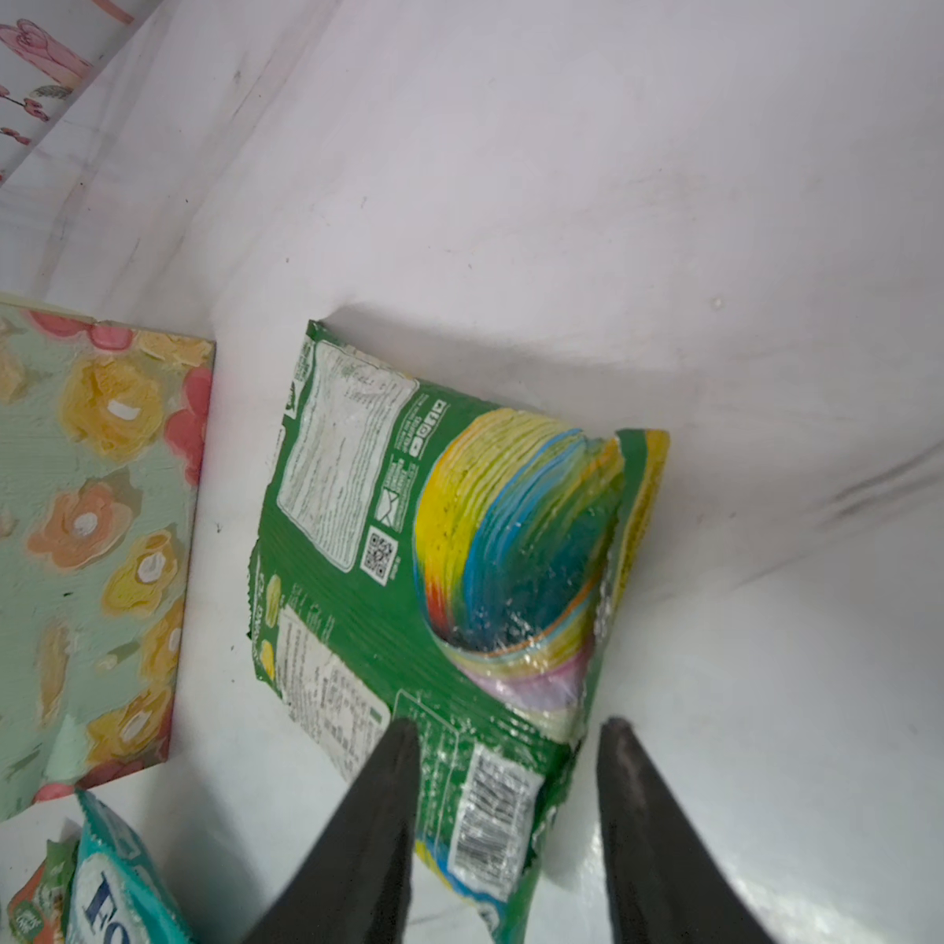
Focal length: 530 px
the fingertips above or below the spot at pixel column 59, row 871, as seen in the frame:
above
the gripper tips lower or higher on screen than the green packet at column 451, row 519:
lower
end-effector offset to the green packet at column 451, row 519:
left 1.1 cm, up 1.6 cm, forward 4.5 cm
